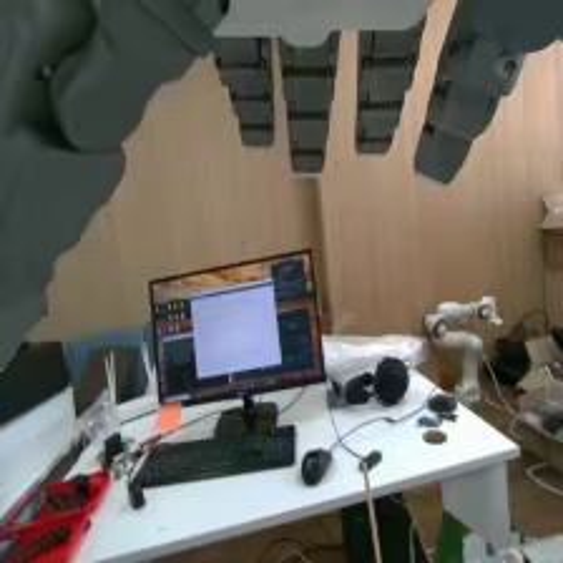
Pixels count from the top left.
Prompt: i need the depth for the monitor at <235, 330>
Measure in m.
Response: 1.077 metres.

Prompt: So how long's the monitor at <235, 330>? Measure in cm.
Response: 51.1 centimetres.

